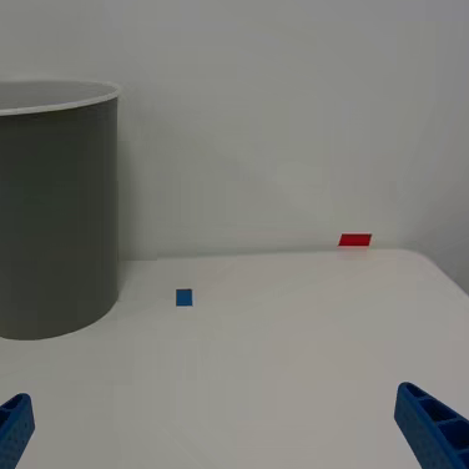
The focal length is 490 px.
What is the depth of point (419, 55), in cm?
57.1
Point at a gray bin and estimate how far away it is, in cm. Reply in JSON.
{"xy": [30, 211], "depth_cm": 42.0}
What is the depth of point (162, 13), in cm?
52.5
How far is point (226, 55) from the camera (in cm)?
55.2
